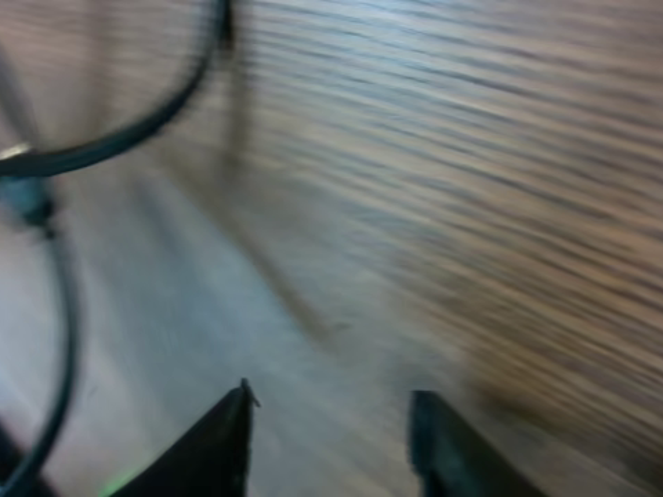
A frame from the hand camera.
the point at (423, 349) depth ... 10.6 cm
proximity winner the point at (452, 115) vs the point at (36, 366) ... the point at (452, 115)
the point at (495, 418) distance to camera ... 10.0 cm
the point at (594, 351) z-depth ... 8.3 cm
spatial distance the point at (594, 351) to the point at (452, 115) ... 5.2 cm
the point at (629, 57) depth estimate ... 6.7 cm
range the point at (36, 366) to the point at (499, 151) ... 32.4 cm
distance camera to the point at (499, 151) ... 8.3 cm
